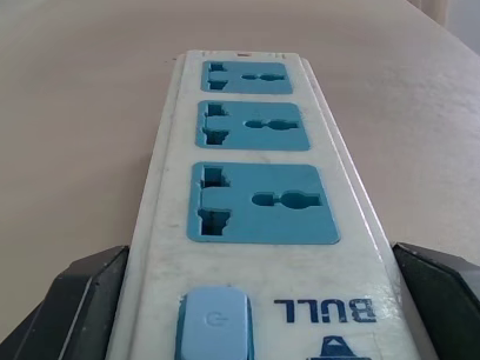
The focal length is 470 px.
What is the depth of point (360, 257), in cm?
9.5
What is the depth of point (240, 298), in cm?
8.1
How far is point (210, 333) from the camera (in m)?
0.075
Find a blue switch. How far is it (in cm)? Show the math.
Position in the image: (214, 335)
Edge pixels: (175, 337), (252, 337)
Apparent span = 252 - 175 = 77 px
True span ≈ 1.2 cm
Distance = focal length · true span / apparent span = 470 · 1.2 / 77 = 7.3 cm
